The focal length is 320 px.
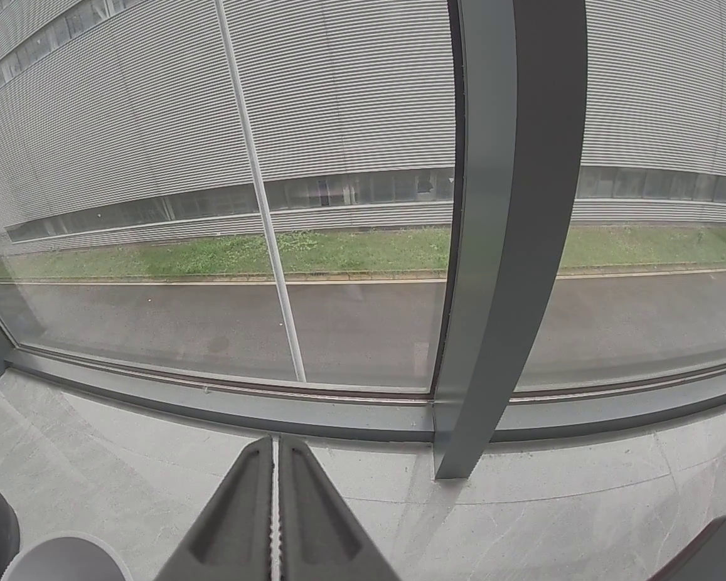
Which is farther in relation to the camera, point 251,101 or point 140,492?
point 140,492

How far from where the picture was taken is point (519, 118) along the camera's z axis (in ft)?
0.795

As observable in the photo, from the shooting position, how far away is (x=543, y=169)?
0.865 ft

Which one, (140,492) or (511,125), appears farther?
(140,492)

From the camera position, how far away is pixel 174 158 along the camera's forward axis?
41.1 cm

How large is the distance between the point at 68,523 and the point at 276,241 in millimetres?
737

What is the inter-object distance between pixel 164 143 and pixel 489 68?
17.39 inches

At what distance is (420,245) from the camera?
496 mm

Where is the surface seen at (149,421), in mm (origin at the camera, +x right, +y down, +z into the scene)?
(-491, 331, 633)

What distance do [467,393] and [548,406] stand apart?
350mm

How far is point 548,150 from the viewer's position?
0.253 meters

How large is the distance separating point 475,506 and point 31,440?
1051 millimetres

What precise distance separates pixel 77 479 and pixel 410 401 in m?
0.764

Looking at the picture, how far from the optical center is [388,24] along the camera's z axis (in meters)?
0.323

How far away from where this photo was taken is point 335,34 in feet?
1.076

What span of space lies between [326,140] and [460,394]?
0.394m

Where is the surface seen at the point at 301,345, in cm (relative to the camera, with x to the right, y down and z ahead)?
(-11.8, 10.9, 62.9)

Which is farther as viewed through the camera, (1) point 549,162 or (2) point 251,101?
(2) point 251,101

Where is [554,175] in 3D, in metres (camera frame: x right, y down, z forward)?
(0.172, -0.094, 0.266)

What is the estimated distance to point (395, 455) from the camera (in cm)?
61.4

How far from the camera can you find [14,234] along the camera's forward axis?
1.576ft
